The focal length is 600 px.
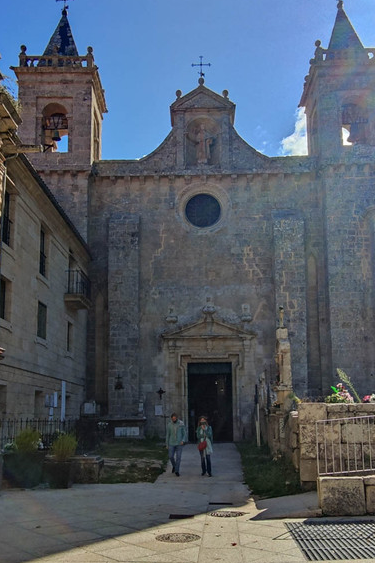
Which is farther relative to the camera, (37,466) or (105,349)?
(105,349)

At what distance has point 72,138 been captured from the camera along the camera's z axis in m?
25.3

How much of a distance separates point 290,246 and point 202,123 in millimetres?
6846

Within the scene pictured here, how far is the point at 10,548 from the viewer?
5.95 m

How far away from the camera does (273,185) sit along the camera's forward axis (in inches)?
996

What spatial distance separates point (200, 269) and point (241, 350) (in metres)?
3.70

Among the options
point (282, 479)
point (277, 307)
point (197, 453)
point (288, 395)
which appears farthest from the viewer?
point (277, 307)

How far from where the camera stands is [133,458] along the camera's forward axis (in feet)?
52.8

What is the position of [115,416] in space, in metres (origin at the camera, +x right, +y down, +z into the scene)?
(-2.74, 5.14, 22.79)

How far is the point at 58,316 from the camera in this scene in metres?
20.2

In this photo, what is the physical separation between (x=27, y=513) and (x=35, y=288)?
10193 millimetres

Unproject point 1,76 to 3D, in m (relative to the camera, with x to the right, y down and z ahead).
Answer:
(-3.76, -4.14, 12.22)

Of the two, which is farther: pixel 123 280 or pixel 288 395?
pixel 123 280

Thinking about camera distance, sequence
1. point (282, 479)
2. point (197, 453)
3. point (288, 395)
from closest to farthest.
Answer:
1. point (282, 479)
2. point (288, 395)
3. point (197, 453)

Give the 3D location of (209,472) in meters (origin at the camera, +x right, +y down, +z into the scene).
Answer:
(0.48, 4.19, 13.12)

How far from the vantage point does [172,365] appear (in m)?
23.7

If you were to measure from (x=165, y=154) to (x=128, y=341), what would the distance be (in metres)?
8.20

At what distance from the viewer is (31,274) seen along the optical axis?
17.0 m

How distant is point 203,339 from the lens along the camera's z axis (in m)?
23.7

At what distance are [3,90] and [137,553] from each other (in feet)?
31.7

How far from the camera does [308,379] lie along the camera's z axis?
2327cm

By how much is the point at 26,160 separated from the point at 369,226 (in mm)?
14507

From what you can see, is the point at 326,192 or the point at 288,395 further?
the point at 326,192
